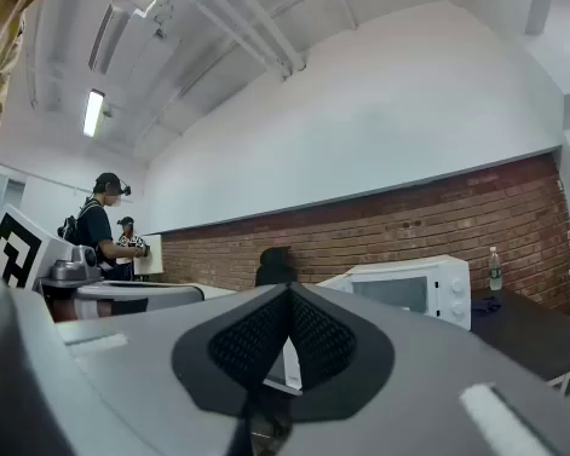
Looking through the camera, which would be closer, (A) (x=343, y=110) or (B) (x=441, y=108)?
(B) (x=441, y=108)

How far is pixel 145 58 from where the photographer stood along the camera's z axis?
100.3cm

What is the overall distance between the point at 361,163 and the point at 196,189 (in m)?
1.88

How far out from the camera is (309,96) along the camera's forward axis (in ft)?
4.18

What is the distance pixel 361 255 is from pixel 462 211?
67.3 cm

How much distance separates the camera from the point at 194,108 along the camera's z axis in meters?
2.12

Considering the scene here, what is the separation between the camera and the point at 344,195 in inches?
42.60

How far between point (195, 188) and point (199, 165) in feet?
1.01

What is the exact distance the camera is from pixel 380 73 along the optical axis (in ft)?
3.07

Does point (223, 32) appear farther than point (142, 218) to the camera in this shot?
No

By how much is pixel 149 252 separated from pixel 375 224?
77.67 inches

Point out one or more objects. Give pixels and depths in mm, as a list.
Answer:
- microwave (414,286): 750 mm

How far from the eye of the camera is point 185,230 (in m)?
2.38

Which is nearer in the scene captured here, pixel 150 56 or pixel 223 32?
pixel 150 56

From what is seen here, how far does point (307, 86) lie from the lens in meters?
1.29

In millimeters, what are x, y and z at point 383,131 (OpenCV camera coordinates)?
(619, -591, 946)

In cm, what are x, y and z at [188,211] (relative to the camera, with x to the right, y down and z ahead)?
(-120.6, -18.2, 213.0)

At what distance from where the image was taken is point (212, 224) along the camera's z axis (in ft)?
6.17
